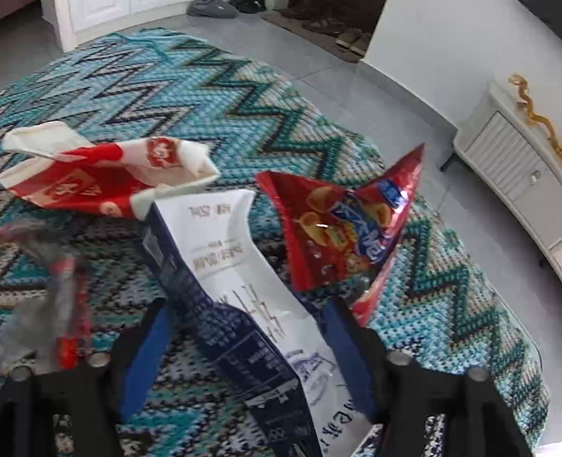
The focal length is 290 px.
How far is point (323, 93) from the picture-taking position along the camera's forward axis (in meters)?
1.139

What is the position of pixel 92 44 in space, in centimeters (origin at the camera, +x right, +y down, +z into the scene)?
(-20.5, -20.9, 22.5)

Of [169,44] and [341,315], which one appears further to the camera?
[169,44]

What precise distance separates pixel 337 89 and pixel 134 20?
4.093ft

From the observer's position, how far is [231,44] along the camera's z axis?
1264 millimetres

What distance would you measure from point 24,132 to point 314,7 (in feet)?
7.289

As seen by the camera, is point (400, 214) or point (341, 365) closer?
point (341, 365)

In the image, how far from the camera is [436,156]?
1.091 meters

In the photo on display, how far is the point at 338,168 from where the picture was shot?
19.1 centimetres

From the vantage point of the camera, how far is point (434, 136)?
1179 mm

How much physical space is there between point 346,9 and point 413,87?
0.959 m

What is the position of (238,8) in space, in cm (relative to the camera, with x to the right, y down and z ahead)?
(-24.4, -151.5, 155.2)

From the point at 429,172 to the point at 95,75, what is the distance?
111.4cm

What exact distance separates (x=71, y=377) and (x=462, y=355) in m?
0.195

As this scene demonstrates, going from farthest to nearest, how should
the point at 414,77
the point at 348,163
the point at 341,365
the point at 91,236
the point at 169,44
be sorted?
the point at 414,77 > the point at 169,44 > the point at 348,163 > the point at 91,236 > the point at 341,365

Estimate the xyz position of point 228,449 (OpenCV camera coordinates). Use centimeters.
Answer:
(-2.0, 9.7, 9.8)

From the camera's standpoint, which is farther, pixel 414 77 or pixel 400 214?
pixel 414 77

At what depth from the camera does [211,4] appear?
138.3 cm

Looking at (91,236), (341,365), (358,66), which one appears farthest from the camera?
(358,66)

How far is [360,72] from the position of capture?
52.42 inches

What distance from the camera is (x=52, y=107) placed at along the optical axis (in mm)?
171

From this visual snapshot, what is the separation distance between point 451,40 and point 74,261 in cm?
141.4

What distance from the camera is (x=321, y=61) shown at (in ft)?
4.380
